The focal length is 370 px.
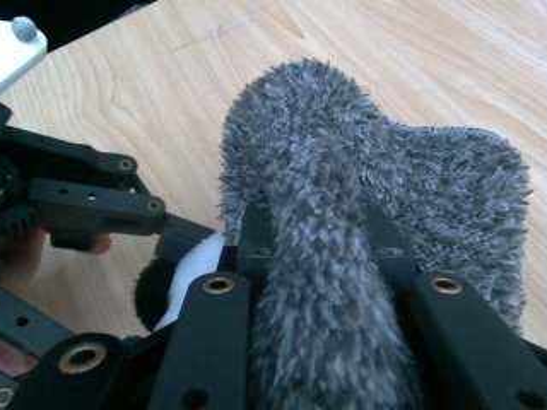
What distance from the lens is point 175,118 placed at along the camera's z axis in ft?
0.93

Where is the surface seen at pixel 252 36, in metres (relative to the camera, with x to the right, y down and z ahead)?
(-0.018, -0.142, 0.312)

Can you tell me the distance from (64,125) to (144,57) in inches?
3.42

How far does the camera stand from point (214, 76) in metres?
0.30

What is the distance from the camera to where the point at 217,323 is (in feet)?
0.20

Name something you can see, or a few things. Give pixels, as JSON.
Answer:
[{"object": "grey hat", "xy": [380, 169]}]

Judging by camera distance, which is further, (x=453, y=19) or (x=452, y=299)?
(x=453, y=19)

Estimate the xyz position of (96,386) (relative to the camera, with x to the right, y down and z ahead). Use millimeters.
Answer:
(-24, 25, 51)

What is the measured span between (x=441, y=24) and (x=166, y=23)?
0.769 ft

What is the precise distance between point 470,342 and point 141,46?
0.34m

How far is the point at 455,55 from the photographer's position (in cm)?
27.8

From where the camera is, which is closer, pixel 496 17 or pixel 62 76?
pixel 496 17

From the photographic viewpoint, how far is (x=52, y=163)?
0.481 feet

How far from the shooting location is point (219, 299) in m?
0.07

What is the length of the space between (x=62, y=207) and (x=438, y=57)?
10.74 inches

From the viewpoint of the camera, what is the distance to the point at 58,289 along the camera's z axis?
0.776 ft

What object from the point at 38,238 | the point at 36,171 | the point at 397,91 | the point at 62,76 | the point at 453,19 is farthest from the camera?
the point at 62,76

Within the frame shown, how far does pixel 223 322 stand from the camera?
61mm
